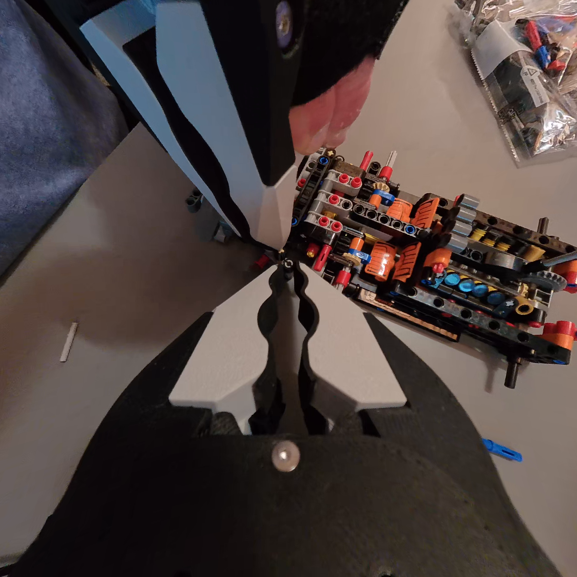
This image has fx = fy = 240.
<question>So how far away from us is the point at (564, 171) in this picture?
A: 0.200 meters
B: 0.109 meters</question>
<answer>A</answer>
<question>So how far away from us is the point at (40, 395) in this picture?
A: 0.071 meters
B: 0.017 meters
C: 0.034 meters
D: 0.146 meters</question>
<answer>D</answer>
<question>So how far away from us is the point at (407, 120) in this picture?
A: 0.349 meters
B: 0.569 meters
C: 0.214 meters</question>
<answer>C</answer>
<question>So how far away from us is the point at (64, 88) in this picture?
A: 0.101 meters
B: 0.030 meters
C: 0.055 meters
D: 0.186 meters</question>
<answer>D</answer>
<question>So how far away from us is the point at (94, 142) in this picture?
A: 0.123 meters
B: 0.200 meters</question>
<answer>B</answer>
